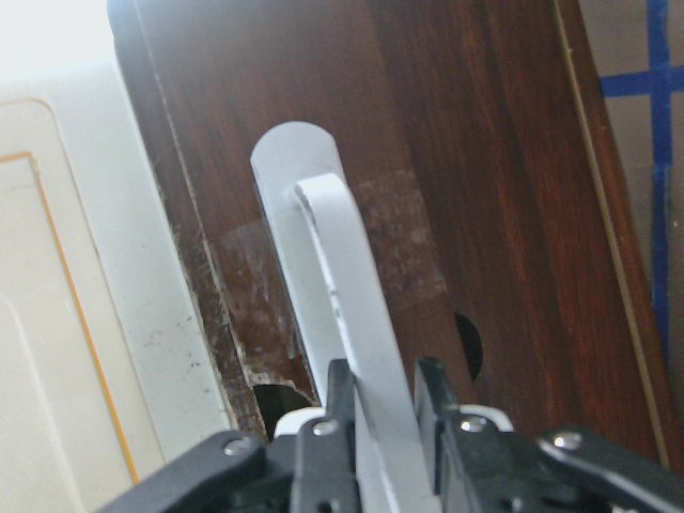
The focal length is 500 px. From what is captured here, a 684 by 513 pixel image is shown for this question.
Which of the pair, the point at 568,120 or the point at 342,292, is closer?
the point at 342,292

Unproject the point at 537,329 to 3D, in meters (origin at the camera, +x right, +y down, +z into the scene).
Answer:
(0.086, 0.035, 0.231)

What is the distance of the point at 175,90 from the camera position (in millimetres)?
188

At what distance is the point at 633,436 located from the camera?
243 millimetres

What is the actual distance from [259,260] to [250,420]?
0.064m

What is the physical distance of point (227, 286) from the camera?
193 millimetres

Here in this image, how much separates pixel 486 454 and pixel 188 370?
0.138 metres

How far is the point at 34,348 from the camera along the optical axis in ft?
0.615

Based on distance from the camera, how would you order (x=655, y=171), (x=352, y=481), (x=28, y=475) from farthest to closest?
(x=655, y=171), (x=28, y=475), (x=352, y=481)

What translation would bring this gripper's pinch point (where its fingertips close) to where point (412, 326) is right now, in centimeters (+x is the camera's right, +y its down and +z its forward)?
(1.4, -0.8, 5.0)

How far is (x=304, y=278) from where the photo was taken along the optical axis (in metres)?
0.169

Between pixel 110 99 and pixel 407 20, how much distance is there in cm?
12.5

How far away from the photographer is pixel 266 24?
19.5 centimetres

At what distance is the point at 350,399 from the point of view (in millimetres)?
125

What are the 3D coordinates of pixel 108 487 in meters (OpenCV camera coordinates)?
(-0.094, 0.091, 0.194)

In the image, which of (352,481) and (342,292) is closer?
(352,481)

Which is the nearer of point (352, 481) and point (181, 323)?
point (352, 481)

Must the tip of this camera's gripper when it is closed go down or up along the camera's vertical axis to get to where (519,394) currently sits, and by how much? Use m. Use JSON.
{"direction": "down", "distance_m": 0.026}

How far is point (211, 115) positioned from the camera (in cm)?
18.9

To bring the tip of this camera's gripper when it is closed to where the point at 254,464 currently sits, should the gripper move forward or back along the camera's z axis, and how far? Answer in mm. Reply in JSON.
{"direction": "back", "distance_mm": 58}

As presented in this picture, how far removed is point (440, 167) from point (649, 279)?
0.384 ft

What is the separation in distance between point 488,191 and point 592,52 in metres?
0.083

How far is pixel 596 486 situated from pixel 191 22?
0.194 metres

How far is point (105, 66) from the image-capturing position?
0.625 ft

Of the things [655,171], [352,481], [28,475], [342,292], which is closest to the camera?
[352,481]

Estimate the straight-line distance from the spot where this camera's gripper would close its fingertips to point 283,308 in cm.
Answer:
5.3

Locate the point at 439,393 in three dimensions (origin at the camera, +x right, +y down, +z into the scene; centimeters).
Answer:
(2.3, 3.5, 12.7)
